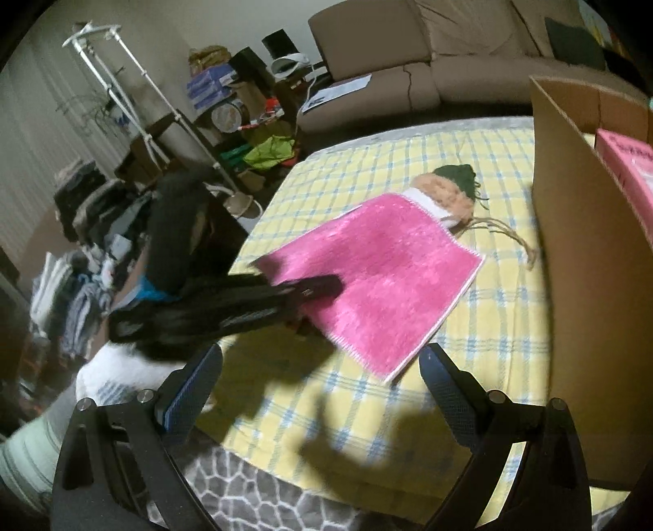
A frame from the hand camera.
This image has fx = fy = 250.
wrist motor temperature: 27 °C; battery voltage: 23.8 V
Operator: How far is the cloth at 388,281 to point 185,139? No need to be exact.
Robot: 159cm
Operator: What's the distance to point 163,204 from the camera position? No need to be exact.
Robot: 12cm
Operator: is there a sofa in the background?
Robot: Yes, there's a brown sofa at the back of the room.
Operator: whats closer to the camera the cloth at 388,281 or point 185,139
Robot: the cloth at 388,281
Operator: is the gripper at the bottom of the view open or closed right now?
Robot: The gripper is open, with its two jaws spread wide apart.
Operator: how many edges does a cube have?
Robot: 12 edges
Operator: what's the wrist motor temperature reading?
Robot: 27 °C
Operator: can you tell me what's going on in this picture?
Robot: A gripper camera looks over a cluttered living room where a fuzzy pink cloth lies on a yellow checked cover, with another dark gripper reaching in from the left, an open cardboard box on the right and a brown sofa behind.
